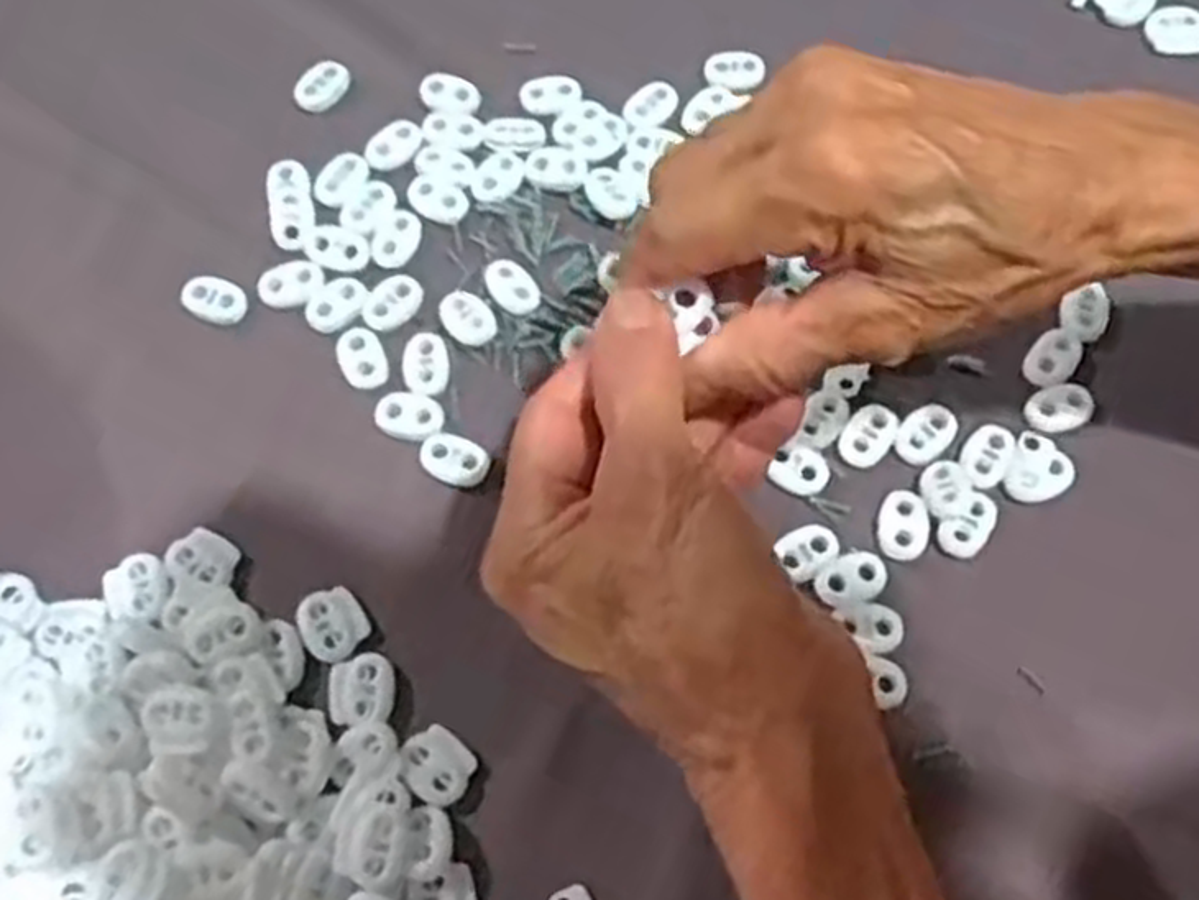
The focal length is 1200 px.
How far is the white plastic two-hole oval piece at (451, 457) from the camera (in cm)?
38.4
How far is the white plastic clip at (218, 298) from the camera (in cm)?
40.8
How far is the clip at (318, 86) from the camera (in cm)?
44.2
